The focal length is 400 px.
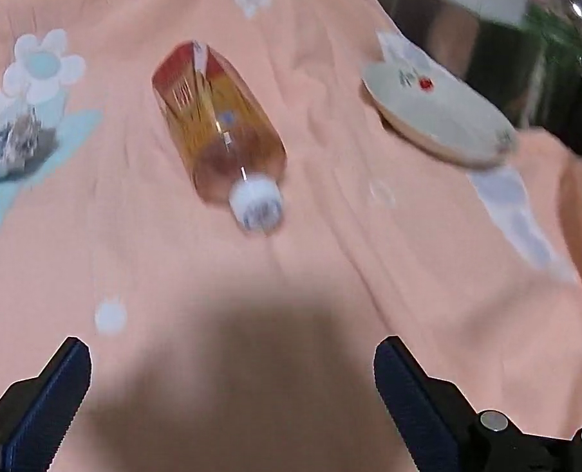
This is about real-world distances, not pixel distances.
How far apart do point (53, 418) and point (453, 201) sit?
317 mm

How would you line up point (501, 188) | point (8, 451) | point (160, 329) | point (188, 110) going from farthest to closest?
1. point (501, 188)
2. point (188, 110)
3. point (160, 329)
4. point (8, 451)

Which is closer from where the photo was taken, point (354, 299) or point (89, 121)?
point (354, 299)

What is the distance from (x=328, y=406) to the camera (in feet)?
0.599

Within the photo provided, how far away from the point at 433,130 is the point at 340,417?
1.028 ft

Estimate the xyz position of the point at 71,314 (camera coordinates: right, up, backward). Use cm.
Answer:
(-12.1, -4.5, -19.4)

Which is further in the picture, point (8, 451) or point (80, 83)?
point (80, 83)

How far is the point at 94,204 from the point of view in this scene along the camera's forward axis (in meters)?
0.254

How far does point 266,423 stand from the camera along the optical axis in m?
0.173

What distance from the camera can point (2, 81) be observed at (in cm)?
33.8

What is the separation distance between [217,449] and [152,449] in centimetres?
3.0

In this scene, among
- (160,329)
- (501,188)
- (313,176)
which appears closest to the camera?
(160,329)

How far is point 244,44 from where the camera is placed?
368 mm

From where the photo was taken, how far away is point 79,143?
30.0 cm

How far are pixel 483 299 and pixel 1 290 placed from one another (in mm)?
310

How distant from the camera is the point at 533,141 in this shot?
1.218ft

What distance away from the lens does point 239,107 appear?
0.243m

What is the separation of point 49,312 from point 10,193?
126mm

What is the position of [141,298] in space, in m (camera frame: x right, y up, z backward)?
(-0.083, -0.036, -0.211)

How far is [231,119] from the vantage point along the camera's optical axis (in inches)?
9.24

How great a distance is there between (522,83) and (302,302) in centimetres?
44.4

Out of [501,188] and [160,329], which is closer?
[160,329]

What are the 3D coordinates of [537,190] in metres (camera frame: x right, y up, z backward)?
(0.257, 0.046, -0.349)
